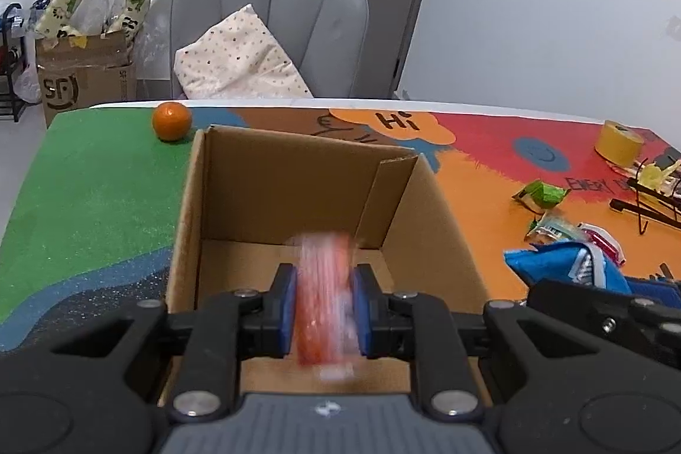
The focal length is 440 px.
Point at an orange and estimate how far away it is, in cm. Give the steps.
Position in the image: (172, 122)
Endpoints: (171, 101), (171, 143)
Apparent span = 143 - 101 = 42 px
Actual span ~ 4.4 cm
Distance from the camera = focal length * actual span / apparent span = 440 * 4.4 / 42 = 46.1 cm
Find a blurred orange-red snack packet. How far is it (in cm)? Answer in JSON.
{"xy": [325, 301], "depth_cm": 13.6}
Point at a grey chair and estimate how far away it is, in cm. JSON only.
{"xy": [272, 12], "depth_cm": 105.0}
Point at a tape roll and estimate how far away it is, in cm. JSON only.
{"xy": [619, 142], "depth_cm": 60.5}
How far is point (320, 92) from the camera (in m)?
1.08
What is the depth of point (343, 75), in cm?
104.2
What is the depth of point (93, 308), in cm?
26.2
